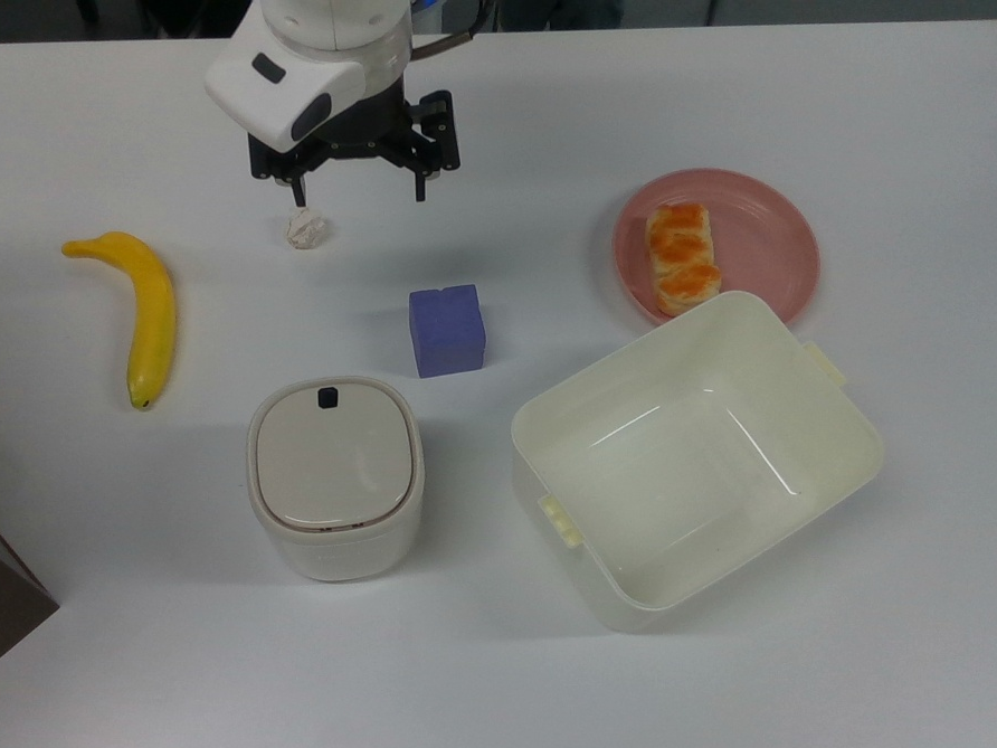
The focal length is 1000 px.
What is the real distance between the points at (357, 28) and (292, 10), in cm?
3.6
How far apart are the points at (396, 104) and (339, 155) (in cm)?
8.0
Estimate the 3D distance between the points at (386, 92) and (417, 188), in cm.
13.8
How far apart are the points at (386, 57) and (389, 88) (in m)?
0.043
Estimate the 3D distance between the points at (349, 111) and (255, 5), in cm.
8.3
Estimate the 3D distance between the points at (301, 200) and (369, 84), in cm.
18.3
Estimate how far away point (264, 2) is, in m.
0.561
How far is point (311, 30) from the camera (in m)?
0.550
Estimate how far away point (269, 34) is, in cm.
57.3
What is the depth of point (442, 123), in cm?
68.2
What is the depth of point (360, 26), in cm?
55.0
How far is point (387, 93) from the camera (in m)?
0.628
